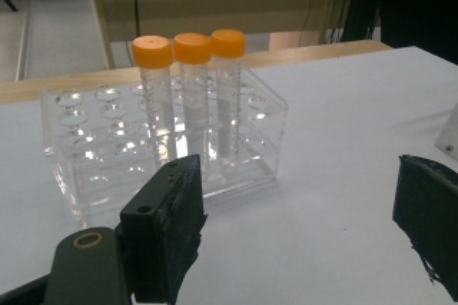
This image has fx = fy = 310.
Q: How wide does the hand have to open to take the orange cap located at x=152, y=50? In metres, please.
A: To grasp the orange cap located at x=152, y=50, the gripper must open about 0.020m.
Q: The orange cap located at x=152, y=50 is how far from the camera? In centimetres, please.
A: The camera sees the orange cap located at x=152, y=50 at a depth of 16.2cm.
